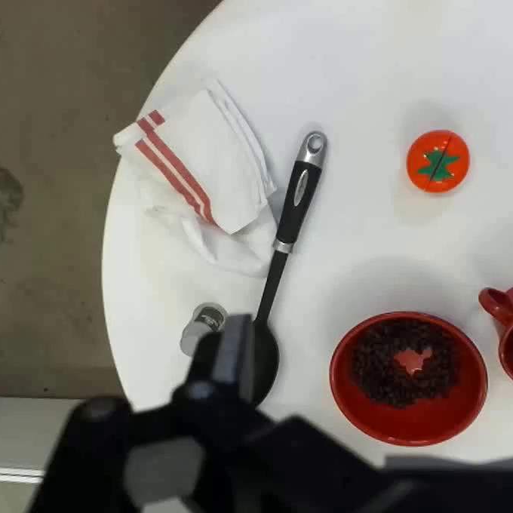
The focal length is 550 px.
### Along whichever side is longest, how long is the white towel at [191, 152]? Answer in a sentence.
The estimate for the length of the white towel at [191, 152] is 7.8 inches.

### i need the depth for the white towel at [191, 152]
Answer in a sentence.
Along the camera's viewing axis, the white towel at [191, 152] is 22.6 inches out.

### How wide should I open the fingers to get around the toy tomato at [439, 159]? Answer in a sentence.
For the toy tomato at [439, 159], the width is 2.2 inches.

